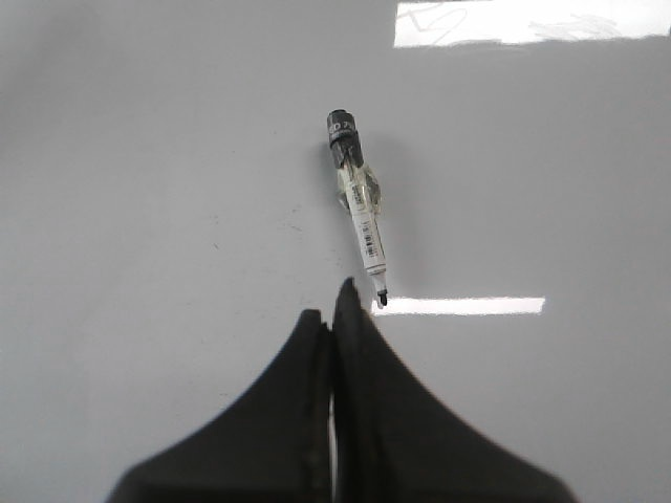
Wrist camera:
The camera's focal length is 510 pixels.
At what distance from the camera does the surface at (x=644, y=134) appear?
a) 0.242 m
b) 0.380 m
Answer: b
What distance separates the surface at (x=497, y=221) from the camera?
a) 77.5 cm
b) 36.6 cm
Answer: b
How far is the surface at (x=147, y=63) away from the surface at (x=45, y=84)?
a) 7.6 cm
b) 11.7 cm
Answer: a
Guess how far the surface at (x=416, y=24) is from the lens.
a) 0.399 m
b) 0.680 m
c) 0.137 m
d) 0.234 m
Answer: a
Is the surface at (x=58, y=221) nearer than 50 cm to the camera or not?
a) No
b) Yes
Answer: b
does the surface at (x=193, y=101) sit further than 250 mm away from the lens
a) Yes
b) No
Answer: a
